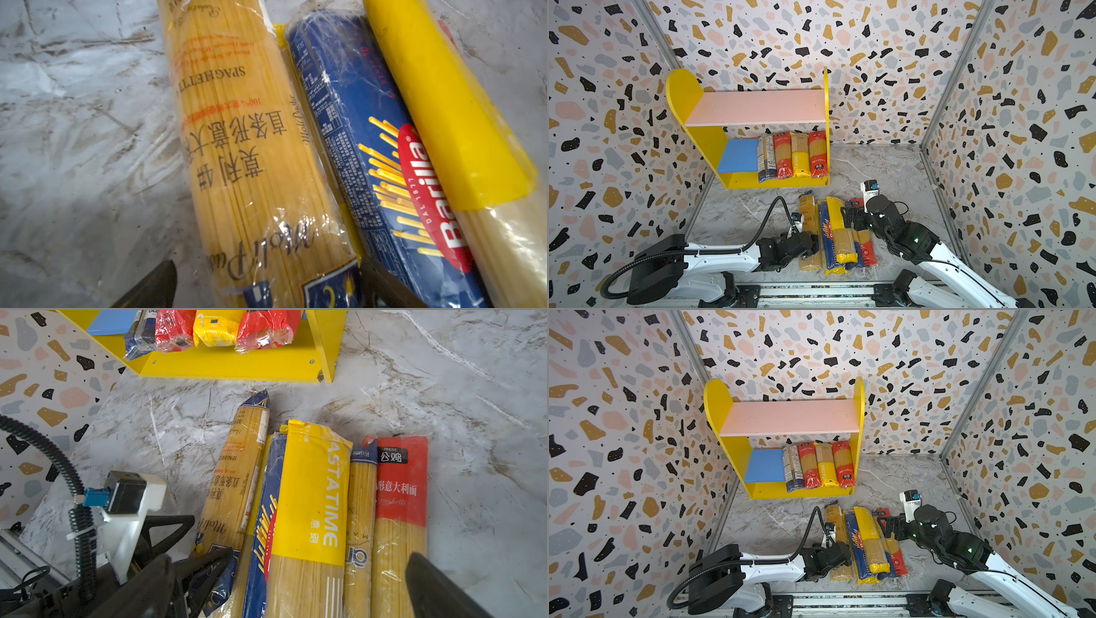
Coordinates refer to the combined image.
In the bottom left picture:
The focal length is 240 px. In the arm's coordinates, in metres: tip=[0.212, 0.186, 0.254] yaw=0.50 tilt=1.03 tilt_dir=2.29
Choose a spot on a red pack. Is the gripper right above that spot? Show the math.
Red pack: pixel (402, 496)
Going straight down, the gripper lands at: (348, 571)
Error right in the picture ~ 0.069 m
Error up in the picture ~ 0.072 m
Picture right, in the arm's axes = (cos(yaw), sin(yaw)) = (cos(0.50), sin(0.50)) = (0.878, 0.479)
Picture up, in the arm's axes = (-sin(yaw), cos(yaw)) = (-0.479, 0.878)
Move = error right * picture right + error up * picture up = 0.069 * (0.878, 0.479) + 0.072 * (-0.479, 0.878) = (0.026, 0.096) m
New position = tip + move = (0.212, 0.186) + (0.026, 0.096) = (0.238, 0.282) m
Length of the move = sqrt(0.026**2 + 0.096**2) = 0.099 m
Lined up (within 0.02 m)? 0.099 >= 0.02, so no
